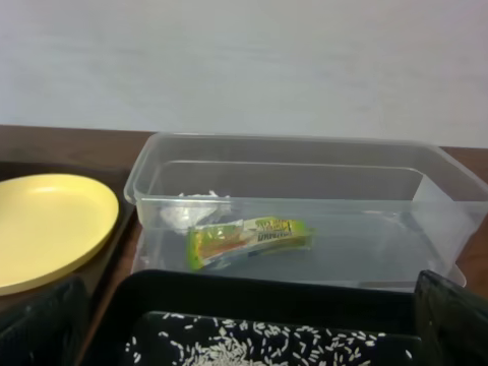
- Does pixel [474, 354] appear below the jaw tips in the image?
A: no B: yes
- B
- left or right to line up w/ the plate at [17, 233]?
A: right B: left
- B
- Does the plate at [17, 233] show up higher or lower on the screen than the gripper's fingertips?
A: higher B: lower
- A
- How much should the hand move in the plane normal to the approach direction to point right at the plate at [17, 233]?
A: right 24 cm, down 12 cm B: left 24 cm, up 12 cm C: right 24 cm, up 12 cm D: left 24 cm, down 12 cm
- D
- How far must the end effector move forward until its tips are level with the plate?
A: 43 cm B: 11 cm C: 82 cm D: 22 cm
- D
